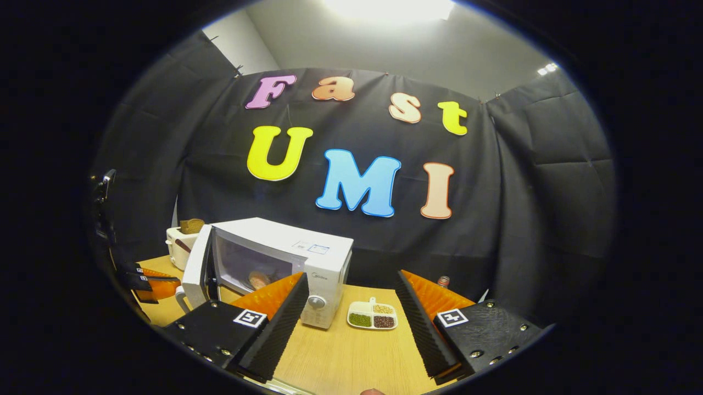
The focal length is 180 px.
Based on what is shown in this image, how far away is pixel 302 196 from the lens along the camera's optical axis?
770 mm

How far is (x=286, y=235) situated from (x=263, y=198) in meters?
0.380

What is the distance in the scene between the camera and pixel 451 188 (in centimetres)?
75.5

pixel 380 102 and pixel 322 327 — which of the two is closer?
pixel 322 327

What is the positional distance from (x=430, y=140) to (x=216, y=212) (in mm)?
1210

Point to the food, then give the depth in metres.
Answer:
(257, 279), 0.415 metres

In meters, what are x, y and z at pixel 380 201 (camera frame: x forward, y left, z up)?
(0.770, -0.125, -0.001)

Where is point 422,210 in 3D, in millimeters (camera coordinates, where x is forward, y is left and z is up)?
(756, -318, -50)

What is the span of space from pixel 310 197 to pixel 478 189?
82.2 cm

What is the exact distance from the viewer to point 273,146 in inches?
30.89

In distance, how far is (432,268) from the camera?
71.8cm

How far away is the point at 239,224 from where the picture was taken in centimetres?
47.9

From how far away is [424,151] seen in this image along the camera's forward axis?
2.567 ft

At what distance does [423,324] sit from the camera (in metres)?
0.069

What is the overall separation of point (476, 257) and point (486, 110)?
3.349 ft

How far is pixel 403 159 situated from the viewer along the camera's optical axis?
78.2 centimetres

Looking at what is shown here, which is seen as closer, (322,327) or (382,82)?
(322,327)

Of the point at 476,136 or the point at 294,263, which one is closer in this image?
the point at 294,263
